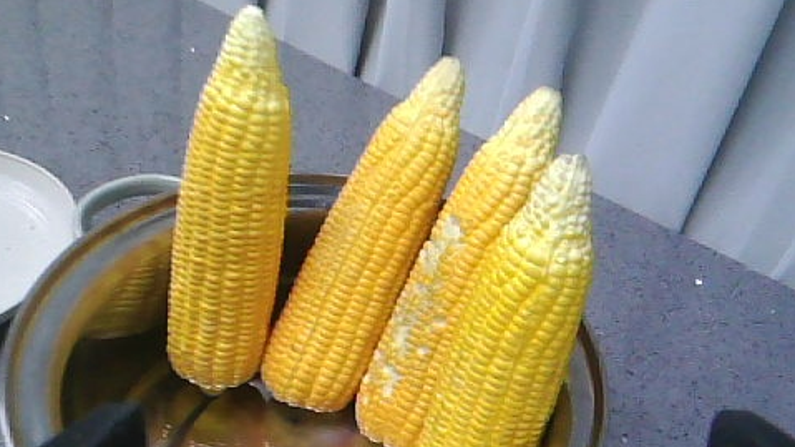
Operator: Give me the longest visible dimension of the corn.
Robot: 183 millimetres
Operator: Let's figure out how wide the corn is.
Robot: 46 millimetres
